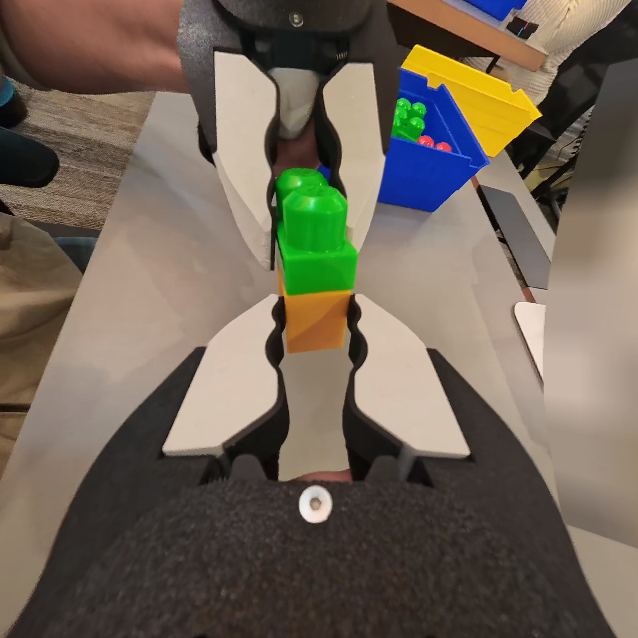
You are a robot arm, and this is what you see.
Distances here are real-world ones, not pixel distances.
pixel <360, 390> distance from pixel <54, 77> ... 39.3 cm
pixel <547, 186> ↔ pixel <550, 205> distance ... 173.2 cm
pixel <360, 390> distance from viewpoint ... 7.7 cm
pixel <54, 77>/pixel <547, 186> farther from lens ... Pixel <547, 186>
